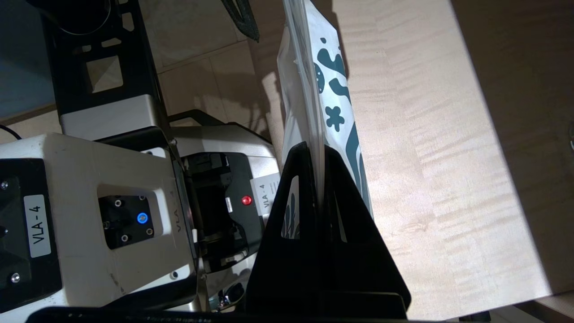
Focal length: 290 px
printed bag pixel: (332, 90)
